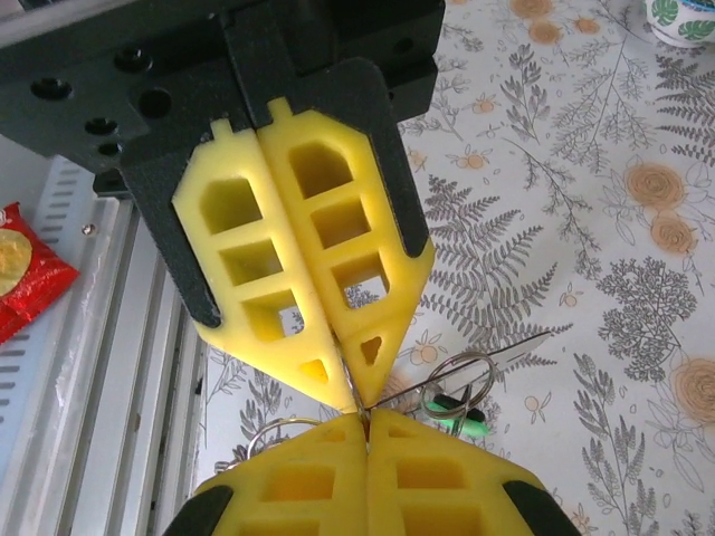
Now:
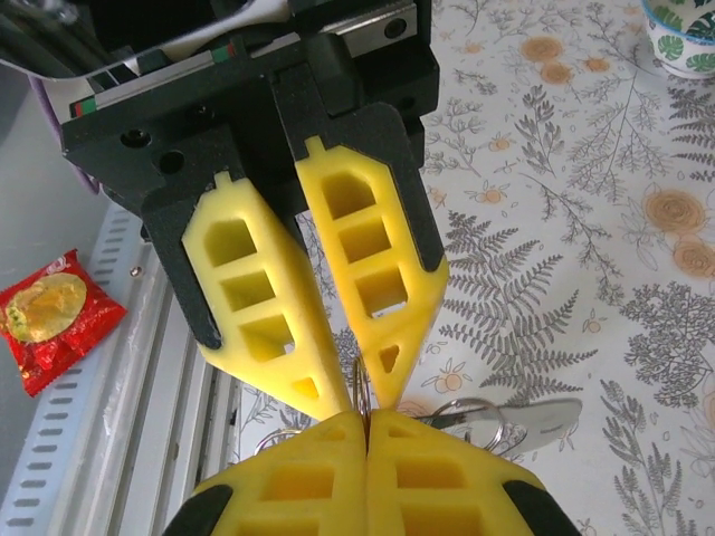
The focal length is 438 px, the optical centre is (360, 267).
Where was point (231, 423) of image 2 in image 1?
[197, 393]
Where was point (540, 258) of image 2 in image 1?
[520, 228]
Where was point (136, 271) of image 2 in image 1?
[89, 229]
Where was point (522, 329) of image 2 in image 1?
[499, 301]
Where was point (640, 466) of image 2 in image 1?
[607, 437]
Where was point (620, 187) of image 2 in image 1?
[603, 157]
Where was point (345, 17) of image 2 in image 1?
moved
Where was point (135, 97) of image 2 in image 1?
[72, 24]
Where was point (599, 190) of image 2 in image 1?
[582, 160]
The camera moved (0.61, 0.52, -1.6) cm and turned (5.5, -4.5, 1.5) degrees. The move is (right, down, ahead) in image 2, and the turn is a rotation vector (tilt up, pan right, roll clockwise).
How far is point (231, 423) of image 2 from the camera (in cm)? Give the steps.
Same point in image 1: (197, 393)
Lens distortion: small
Without the rotation = (197, 393) rotated by (-5.5, 4.5, -1.5) degrees = (234, 440)
Shift in y = 440 − 423 = 17 px
Pixels from centre = 440 − 267 = 173 px
Depth = (focal length × move down − pixels from centre × move ahead) ÷ shift = (438 × 0.52 − 173 × (-1.6)) ÷ 17 = (227.76 − (-276.8)) ÷ 17 = 504.56 ÷ 17 = 29.7 cm
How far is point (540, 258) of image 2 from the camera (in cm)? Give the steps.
Same point in image 1: (520, 228)
Lens distortion: small
Without the rotation = (520, 228) rotated by (-5.5, 4.5, -1.5) degrees = (559, 265)
Shift in x = 559 − 540 = 19 px
Pixels from centre = 559 − 360 = 199 px
Depth = (focal length × move right − pixels from centre × move ahead) ÷ shift = (438 × 0.61 − 199 × (-1.6)) ÷ 19 = (267.18 − (-318.4)) ÷ 19 = 585.58 ÷ 19 = 30.8 cm
